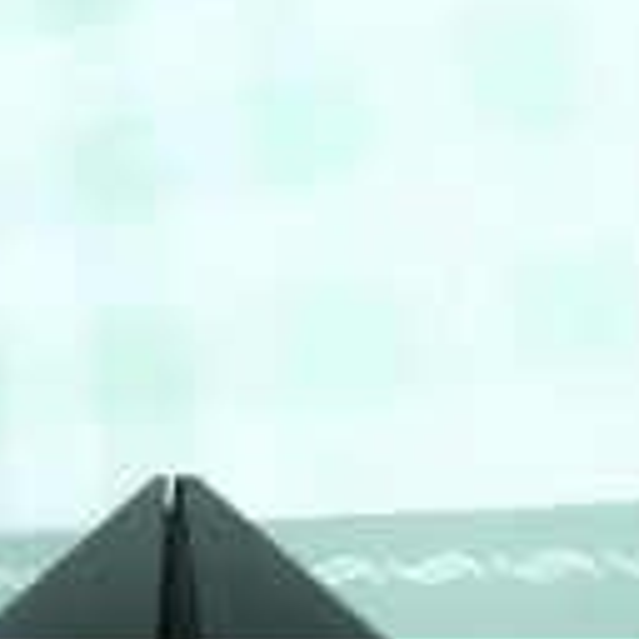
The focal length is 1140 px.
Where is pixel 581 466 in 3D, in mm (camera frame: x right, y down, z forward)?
(86, 49, 400)

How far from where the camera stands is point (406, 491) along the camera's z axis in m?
0.415

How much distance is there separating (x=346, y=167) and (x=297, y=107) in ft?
0.101

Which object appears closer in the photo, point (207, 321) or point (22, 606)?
point (22, 606)

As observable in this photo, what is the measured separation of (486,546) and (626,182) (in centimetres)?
13.2

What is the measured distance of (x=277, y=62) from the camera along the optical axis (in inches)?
17.18

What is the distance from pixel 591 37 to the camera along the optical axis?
1.328 ft

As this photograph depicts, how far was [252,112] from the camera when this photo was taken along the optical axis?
439 millimetres

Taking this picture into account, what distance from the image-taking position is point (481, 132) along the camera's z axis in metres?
0.414

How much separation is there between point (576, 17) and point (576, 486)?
160 millimetres

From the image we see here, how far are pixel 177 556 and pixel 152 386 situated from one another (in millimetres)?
277

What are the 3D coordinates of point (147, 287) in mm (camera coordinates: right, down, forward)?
(-68, -13, 447)

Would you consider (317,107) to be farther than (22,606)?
Yes

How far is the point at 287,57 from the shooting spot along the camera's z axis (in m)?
0.435

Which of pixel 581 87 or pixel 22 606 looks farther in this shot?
pixel 581 87

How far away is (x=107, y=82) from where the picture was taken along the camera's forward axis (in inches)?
17.96

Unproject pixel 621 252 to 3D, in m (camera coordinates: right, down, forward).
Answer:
(0.100, -0.023, 0.399)

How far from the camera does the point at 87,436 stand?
1.478 feet

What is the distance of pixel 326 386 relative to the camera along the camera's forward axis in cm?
42.5

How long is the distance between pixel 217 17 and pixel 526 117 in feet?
0.412

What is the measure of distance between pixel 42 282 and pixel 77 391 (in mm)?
48
